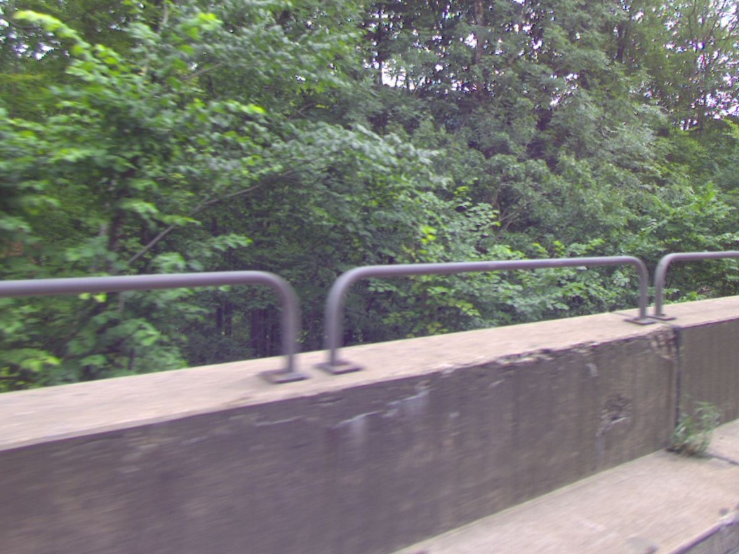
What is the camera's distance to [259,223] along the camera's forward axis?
470 inches

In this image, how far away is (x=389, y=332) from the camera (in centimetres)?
1471

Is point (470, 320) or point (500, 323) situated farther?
point (500, 323)

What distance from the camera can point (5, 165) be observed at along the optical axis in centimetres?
636

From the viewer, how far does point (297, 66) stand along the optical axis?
10.0m

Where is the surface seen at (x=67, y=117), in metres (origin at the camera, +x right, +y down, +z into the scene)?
(-3.36, -1.72, 7.85)

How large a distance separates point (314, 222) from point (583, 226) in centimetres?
508

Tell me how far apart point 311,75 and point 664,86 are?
839 inches

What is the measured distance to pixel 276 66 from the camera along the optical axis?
10.2 meters

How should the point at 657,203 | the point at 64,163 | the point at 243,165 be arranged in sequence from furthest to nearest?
1. the point at 657,203
2. the point at 243,165
3. the point at 64,163

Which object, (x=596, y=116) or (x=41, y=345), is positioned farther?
(x=596, y=116)

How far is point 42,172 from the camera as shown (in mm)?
7054

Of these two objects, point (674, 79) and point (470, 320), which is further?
point (674, 79)

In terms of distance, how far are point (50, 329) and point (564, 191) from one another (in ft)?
31.8

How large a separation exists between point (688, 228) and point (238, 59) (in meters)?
12.1

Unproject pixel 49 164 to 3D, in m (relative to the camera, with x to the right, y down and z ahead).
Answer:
(-3.15, -1.08, 7.01)

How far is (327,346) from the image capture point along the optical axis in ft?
58.3

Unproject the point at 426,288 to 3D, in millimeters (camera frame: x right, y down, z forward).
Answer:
(837, 159, 10116)

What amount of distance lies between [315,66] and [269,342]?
1718cm

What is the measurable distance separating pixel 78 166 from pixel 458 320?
7.07 metres

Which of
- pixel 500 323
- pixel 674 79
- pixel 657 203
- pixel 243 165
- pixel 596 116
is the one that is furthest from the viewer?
pixel 674 79

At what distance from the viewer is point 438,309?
10040mm

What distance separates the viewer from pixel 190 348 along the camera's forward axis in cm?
1402
